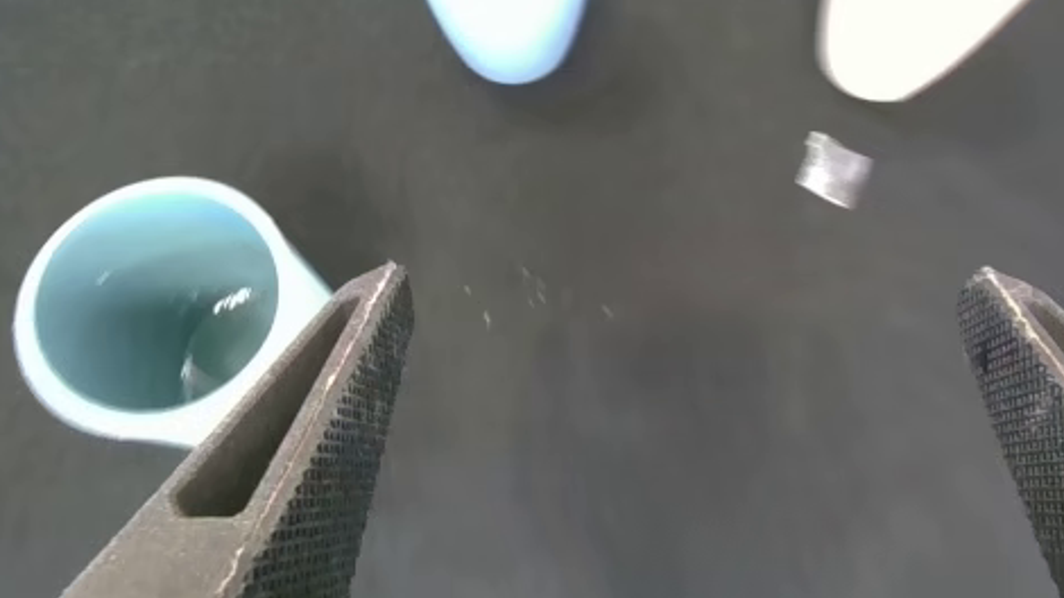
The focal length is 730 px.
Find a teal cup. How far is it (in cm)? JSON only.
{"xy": [134, 311], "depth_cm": 23.9}
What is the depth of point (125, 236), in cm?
21.3
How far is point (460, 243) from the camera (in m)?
0.31
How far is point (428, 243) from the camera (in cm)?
31.2
